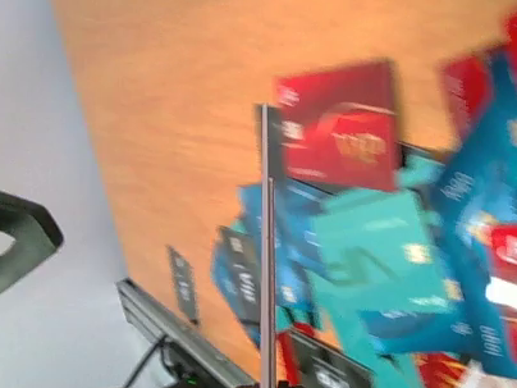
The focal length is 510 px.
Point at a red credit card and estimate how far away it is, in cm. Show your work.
Position in the image: (341, 136)
Edges: (333, 70), (345, 184)
Apparent span = sqrt((345 - 333)**2 + (184 - 70)**2) = 115 px
Actual span ~ 5.4 cm
Distance = focal length * actual span / apparent span = 510 * 5.4 / 115 = 23.9 cm
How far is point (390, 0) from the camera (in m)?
0.192
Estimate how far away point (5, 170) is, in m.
0.688
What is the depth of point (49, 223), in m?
0.157
